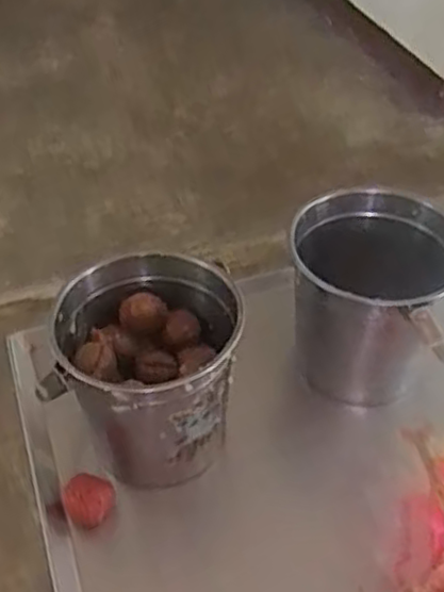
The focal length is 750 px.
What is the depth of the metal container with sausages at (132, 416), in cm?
56.0
